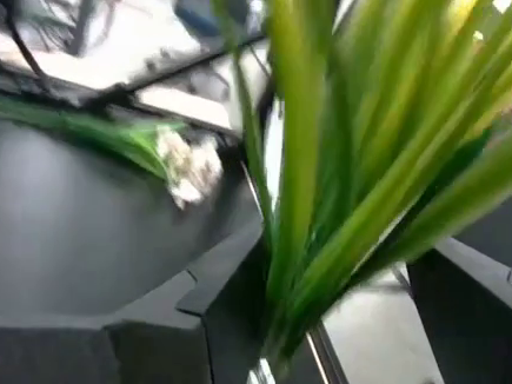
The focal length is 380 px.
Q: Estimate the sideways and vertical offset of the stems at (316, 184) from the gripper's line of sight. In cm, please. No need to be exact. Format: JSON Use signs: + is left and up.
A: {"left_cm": 1, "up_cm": 3}
